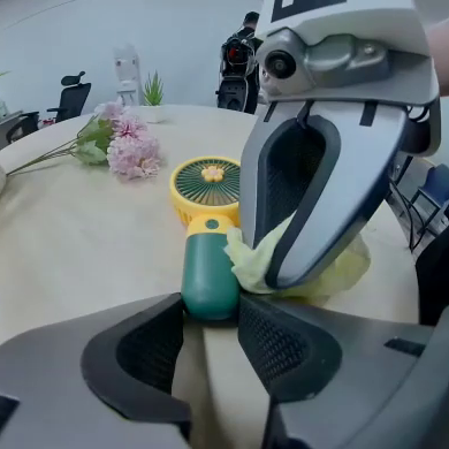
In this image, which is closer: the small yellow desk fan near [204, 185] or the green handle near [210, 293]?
The green handle, it seems.
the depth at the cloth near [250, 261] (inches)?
The depth is 4.0 inches.
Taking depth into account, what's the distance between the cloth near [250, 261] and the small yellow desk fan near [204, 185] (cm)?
Somewhere around 6.5 centimetres.
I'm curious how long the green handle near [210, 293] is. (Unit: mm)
My estimate is 47 millimetres.
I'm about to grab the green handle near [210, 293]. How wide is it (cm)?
Roughly 2.7 centimetres.
